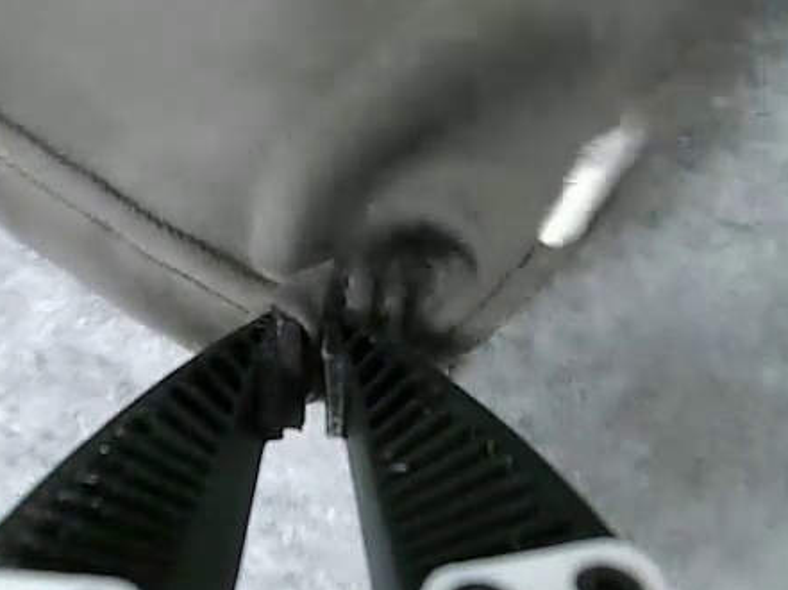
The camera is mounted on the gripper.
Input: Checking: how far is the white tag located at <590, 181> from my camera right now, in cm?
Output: 15.1 centimeters
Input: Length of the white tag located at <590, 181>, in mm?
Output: 29 millimeters
